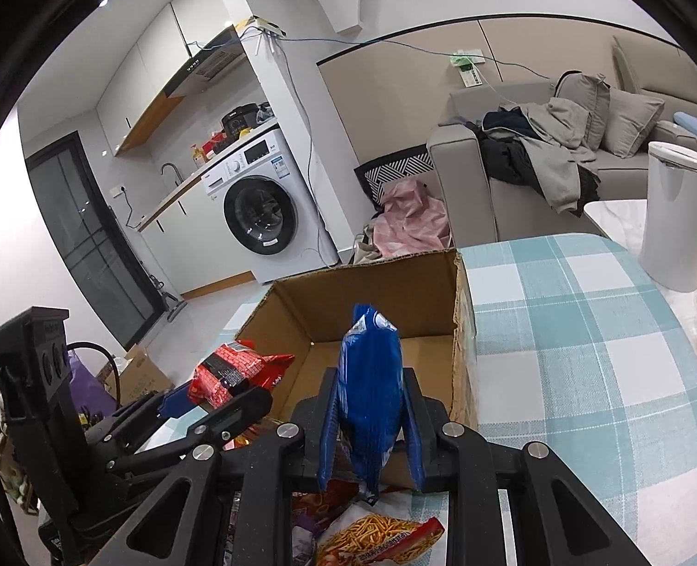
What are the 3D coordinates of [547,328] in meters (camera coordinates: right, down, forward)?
(0.197, 0.041, 0.227)

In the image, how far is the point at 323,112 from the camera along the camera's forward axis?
1.755 m

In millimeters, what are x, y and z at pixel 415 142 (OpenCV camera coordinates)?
(521, -1152, 2054)

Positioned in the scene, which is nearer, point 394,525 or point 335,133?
point 394,525

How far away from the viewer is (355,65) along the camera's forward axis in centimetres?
178.7

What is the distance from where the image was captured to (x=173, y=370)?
5.380 ft

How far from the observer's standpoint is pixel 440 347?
0.859 ft

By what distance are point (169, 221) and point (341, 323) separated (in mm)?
2599

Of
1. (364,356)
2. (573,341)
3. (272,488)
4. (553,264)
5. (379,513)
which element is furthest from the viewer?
(553,264)

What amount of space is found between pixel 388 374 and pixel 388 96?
93.81 inches

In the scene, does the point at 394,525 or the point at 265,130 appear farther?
the point at 265,130

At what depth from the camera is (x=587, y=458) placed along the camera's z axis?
11.5 cm

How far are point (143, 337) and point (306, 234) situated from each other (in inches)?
78.93

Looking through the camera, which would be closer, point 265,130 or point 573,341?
point 573,341

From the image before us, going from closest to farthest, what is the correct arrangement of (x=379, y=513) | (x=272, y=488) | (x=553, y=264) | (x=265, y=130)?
(x=272, y=488) < (x=379, y=513) < (x=553, y=264) < (x=265, y=130)

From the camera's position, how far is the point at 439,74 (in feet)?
5.490

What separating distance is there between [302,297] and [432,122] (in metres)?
2.188

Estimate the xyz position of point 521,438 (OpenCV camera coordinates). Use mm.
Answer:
(128, 114, 158)

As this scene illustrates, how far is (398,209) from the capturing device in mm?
2107

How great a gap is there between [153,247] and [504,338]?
3171 millimetres

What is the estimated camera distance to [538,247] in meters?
0.336

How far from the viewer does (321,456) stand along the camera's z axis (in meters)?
0.068

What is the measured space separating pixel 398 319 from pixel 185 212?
7.921 feet
